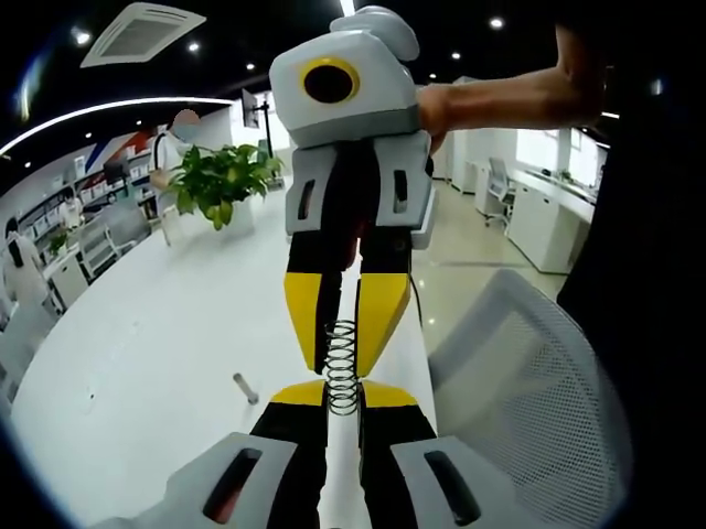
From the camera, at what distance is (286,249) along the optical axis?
0.610 meters

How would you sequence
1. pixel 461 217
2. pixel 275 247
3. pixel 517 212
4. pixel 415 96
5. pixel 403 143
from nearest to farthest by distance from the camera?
pixel 415 96, pixel 403 143, pixel 275 247, pixel 517 212, pixel 461 217

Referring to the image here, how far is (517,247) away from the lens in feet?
7.053

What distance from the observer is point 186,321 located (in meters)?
0.382

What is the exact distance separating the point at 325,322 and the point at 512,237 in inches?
112.72

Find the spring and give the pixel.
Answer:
(342, 369)

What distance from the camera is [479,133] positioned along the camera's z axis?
3487 mm

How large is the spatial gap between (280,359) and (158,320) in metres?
0.323

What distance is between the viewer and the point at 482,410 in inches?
8.68

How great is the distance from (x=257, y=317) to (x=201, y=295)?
179 millimetres

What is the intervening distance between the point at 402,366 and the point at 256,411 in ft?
0.670

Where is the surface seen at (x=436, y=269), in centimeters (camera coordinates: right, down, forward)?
(76.1, -5.0, 189.2)

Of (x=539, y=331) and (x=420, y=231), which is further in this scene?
(x=539, y=331)

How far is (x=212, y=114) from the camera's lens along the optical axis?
409.0cm

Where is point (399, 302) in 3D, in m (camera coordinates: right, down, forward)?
(0.022, 0.011, 0.095)

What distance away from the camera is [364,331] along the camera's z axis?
0.095 metres

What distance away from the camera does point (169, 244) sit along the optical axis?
0.701m

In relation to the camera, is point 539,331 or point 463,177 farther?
point 463,177
